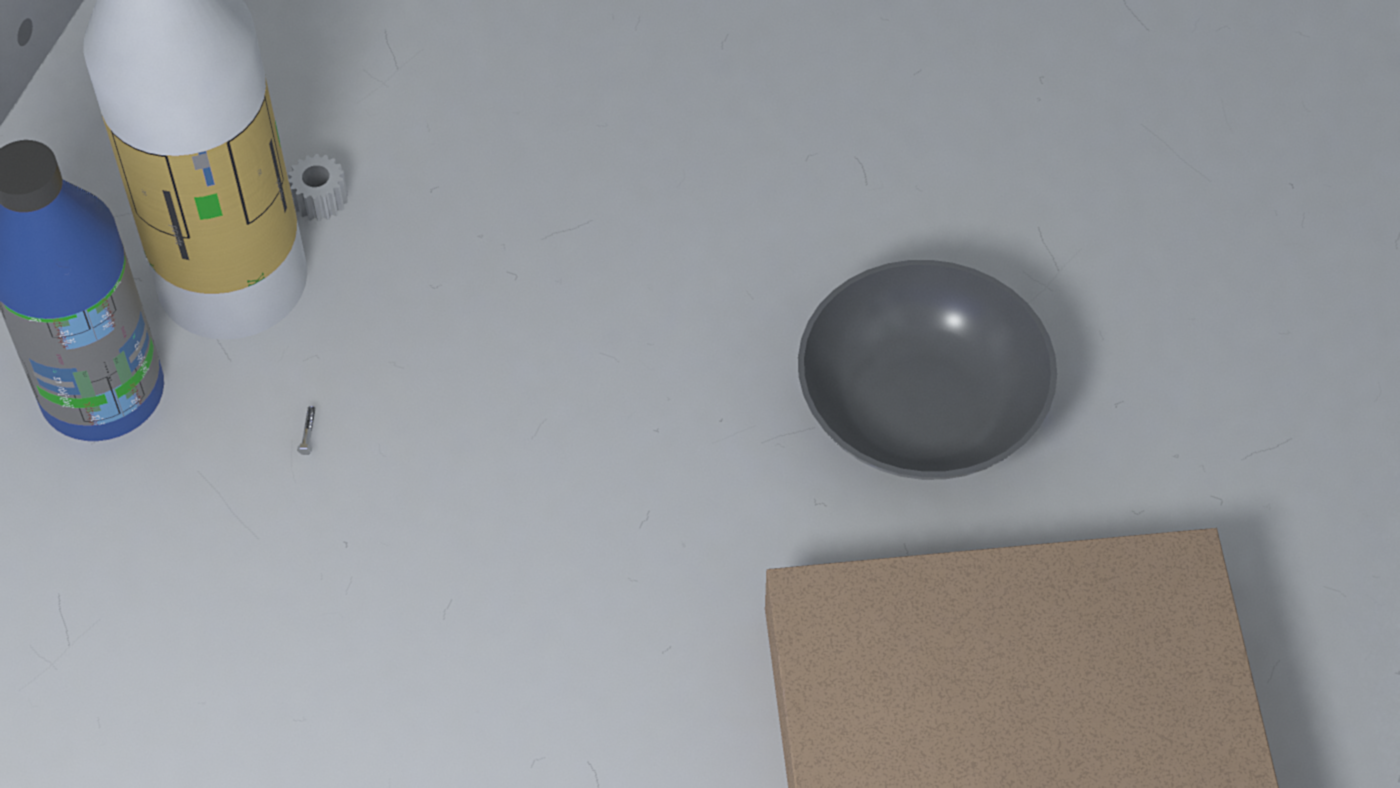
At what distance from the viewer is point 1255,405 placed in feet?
4.248

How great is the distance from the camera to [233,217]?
123.7cm

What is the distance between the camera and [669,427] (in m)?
1.289

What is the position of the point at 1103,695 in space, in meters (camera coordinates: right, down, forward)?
(0.178, 0.133, 1.166)

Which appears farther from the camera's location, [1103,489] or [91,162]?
[91,162]

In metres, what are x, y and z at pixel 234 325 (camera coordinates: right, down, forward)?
(-0.230, -0.034, 1.307)

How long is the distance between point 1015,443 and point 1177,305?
0.137 metres

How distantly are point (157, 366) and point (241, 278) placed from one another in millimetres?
61

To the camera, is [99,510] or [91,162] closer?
[99,510]

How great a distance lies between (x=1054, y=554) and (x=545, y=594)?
23.7cm

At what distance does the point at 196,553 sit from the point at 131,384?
8.7cm

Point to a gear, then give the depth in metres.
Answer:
(318, 187), 1.342 metres

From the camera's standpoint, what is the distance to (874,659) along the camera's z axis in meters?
1.176

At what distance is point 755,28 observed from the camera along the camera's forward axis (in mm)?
1423

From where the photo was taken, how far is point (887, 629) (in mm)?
1184

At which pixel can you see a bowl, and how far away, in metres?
(927, 369), 1.302 metres

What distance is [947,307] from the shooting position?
1.307 m

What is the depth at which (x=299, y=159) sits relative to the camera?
4.435 feet
